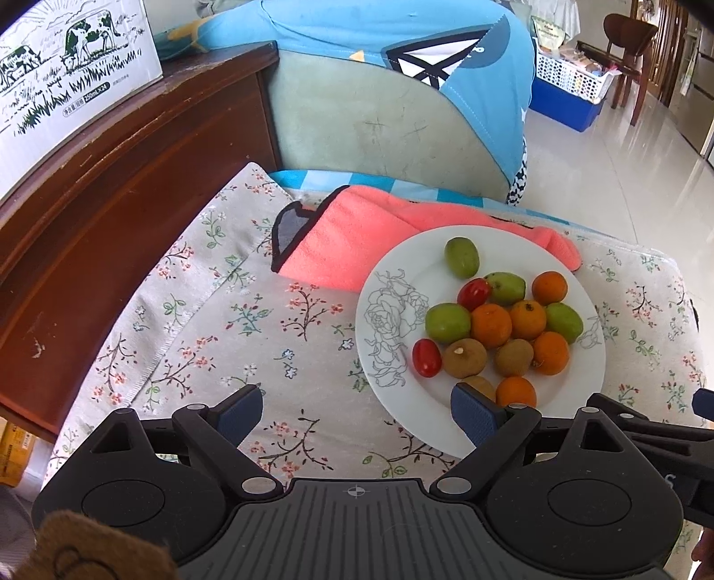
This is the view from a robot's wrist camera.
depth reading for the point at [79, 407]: 7.7 in
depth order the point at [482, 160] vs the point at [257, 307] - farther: the point at [482, 160]
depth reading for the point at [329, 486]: 2.4 in
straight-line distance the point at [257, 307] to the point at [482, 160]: 11.4 in
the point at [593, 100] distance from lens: 40.4 in
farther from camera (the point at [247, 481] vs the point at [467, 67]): the point at [467, 67]
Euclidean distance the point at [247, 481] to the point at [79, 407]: 10.0 in
